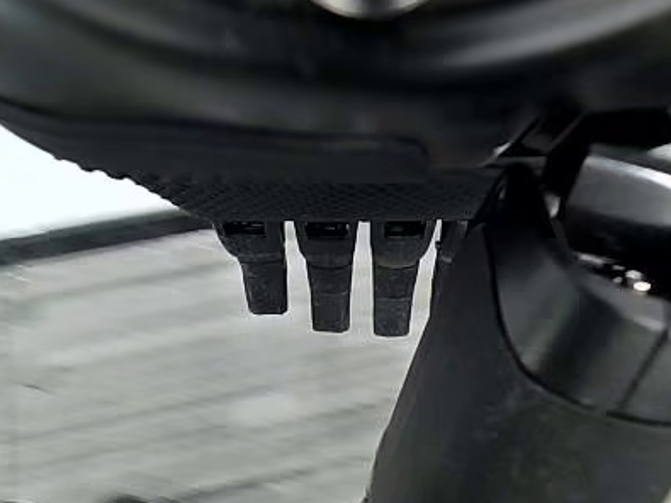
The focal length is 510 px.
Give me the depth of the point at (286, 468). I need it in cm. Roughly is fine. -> 59 cm
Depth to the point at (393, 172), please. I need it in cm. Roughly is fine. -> 6 cm
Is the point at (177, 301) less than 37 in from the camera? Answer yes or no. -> yes
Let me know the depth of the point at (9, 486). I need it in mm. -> 591 mm
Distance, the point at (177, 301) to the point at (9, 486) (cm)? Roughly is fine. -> 29 cm
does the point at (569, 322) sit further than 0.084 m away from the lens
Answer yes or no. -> no
